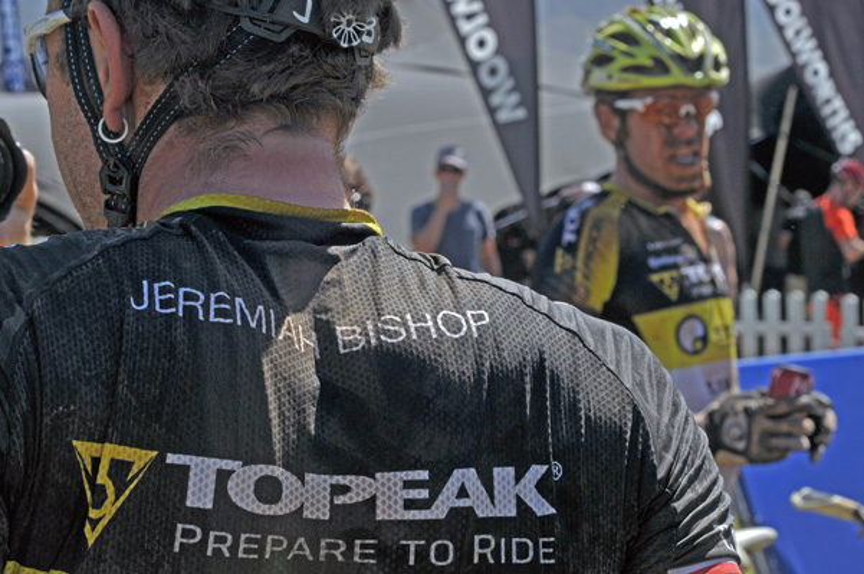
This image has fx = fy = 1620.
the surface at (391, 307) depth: 989 mm
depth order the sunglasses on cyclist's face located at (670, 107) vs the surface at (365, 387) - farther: the sunglasses on cyclist's face located at (670, 107)
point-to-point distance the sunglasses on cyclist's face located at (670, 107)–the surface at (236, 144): 1180 mm
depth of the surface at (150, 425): 935 mm
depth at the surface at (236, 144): 1005 mm
